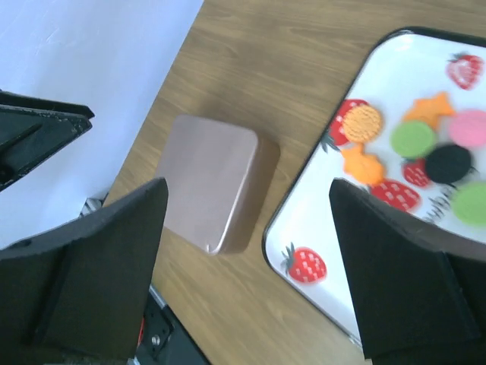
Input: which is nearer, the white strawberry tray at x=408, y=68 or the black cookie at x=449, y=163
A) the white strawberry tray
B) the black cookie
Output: B
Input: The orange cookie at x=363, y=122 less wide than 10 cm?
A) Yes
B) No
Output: A
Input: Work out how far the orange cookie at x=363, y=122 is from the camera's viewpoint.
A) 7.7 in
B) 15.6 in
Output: B
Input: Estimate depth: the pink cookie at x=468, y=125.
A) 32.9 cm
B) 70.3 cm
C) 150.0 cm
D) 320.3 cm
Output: A
